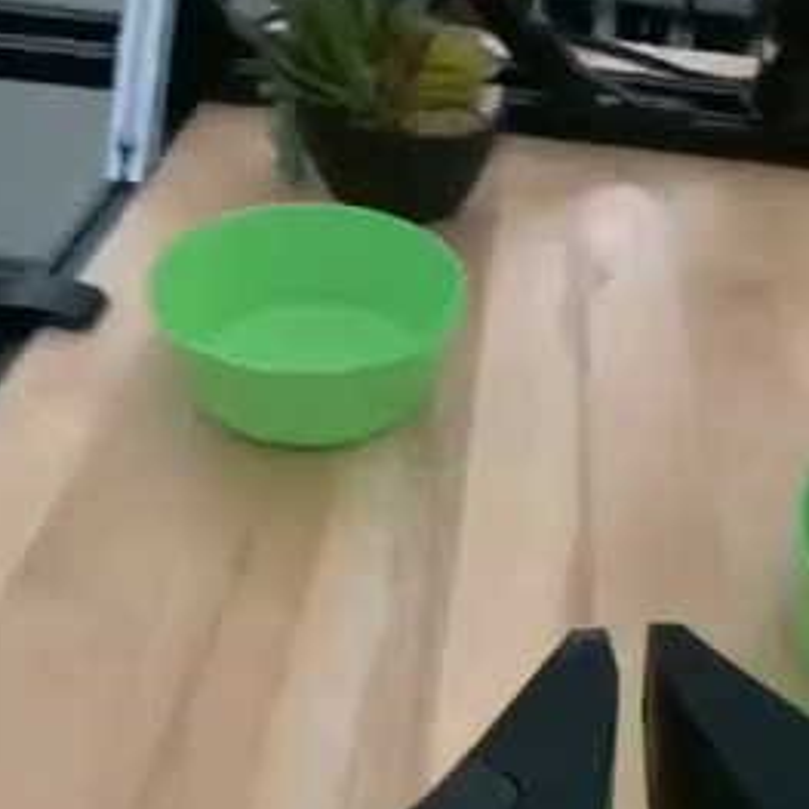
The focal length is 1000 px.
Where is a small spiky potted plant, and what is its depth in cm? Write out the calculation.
Pixel: (376, 72)
Opposite edges: (305, 145), (423, 16)
Span in pixels = sqrt((423 - 305)^2 + (145 - 16)^2) = 175 px
True span: about 7.8 cm
Distance = focal length * true span / span in pixels = 1000 * 7.8 / 175 = 44.6 cm
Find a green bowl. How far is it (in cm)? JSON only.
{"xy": [309, 290], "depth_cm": 40.7}
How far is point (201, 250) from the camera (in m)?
0.382
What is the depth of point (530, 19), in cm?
53.1
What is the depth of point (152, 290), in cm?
35.3
